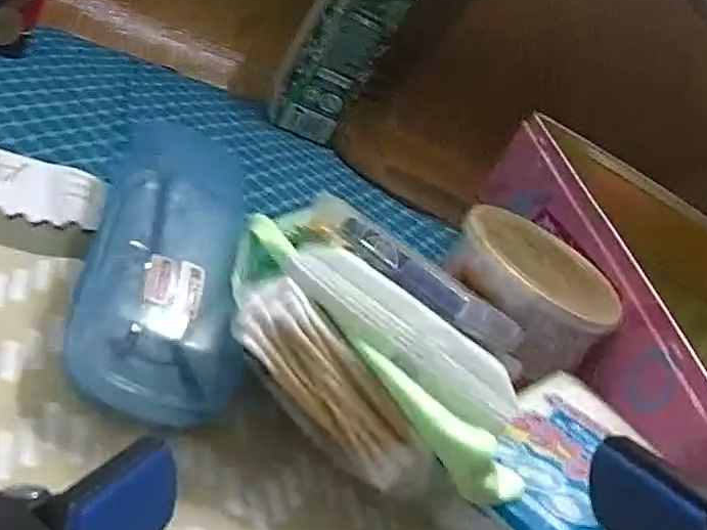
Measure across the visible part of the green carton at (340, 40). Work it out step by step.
Actual span ≈ 5.1 cm
Edges: (305, 19), (375, 62)
Apparent span = √((375 − 305)² + (62 − 19)²) = 82 px
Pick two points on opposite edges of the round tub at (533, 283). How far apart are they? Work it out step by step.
Actual span ≈ 8.4 cm
Edges: (485, 204), (581, 361)
Apparent span = √((581 − 485)² + (361 − 204)²) = 184 px
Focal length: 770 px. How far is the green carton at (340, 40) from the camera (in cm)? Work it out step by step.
Depth = focal length × actual span ÷ apparent span = 770 × 5.1 ÷ 82 = 47.9 cm
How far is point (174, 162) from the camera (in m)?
0.27
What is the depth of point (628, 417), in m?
0.33
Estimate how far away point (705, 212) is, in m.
0.68
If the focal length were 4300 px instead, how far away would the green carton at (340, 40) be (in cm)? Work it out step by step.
Depth = focal length × actual span ÷ apparent span = 4300 × 5.1 ÷ 82 = 267.4 cm
